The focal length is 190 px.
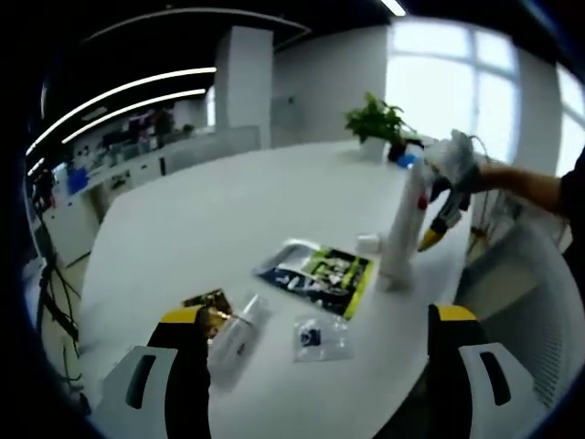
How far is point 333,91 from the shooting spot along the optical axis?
2244 mm

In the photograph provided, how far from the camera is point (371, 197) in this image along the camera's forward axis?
21.25 inches

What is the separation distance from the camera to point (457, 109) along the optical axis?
1389mm

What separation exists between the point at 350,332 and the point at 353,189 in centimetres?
45.6

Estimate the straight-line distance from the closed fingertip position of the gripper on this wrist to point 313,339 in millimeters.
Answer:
106

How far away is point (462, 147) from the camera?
19.5 centimetres

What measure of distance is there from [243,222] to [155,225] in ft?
0.835

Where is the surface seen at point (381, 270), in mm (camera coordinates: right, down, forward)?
(93, 59, 242)

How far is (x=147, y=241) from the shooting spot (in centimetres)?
32.4

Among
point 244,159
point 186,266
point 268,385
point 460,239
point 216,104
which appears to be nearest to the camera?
point 268,385

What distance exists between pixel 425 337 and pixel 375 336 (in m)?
0.070

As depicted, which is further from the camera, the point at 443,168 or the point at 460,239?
the point at 460,239

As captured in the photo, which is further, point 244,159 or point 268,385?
point 244,159

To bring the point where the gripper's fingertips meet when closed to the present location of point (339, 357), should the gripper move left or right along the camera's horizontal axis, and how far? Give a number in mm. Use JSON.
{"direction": "right", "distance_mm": 33}

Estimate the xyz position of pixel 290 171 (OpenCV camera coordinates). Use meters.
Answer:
(-0.082, -0.209, 0.733)

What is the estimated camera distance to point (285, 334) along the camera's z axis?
200mm

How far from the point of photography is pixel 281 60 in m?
2.427

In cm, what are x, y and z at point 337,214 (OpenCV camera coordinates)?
(6.1, -2.5, 44.5)

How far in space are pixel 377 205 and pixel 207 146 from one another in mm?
1160

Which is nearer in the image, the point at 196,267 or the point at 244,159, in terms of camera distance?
the point at 196,267

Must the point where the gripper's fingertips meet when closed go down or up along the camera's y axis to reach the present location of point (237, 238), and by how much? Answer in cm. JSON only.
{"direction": "up", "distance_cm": 2.6}

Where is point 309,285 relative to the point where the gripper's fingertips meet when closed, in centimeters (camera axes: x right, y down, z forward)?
(0.0, 3.4, 13.8)

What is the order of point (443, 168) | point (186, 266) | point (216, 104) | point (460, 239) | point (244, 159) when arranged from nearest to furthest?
1. point (443, 168)
2. point (186, 266)
3. point (460, 239)
4. point (244, 159)
5. point (216, 104)

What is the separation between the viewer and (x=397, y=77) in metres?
1.651

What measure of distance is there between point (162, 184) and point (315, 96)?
257.5 centimetres

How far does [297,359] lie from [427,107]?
8.125 ft

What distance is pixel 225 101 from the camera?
78.90 inches
